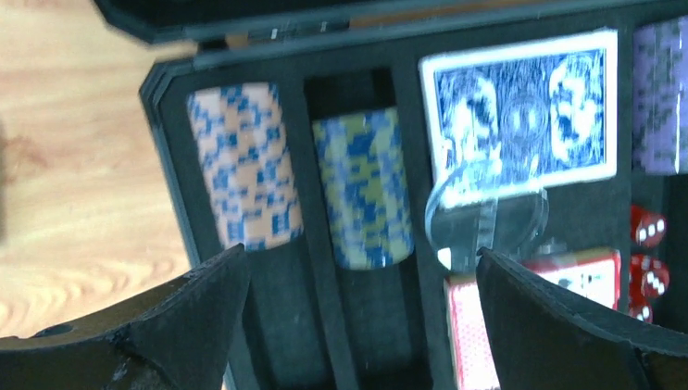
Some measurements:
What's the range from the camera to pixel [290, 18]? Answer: Somewhere near 167mm.
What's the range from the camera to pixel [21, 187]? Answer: Somewhere near 234mm.
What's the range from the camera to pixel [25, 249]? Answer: Somewhere near 241mm.
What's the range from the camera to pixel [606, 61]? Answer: Somewhere near 175mm.
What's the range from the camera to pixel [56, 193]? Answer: Somewhere near 235mm.
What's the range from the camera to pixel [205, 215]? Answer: Somewhere near 189mm.
